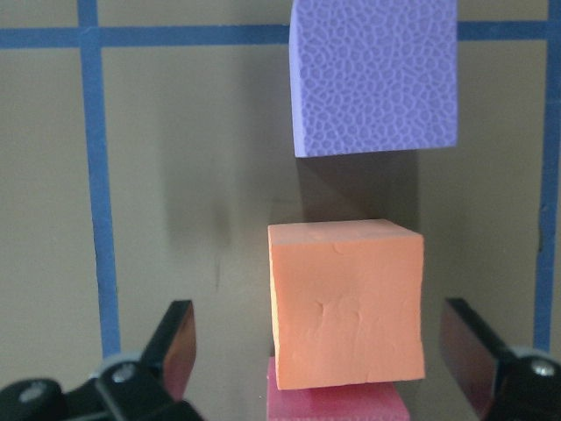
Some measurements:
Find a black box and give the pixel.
Not found

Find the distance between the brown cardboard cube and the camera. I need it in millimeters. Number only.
No brown cardboard cube in view

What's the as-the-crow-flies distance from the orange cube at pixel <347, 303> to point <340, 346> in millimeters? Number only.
17

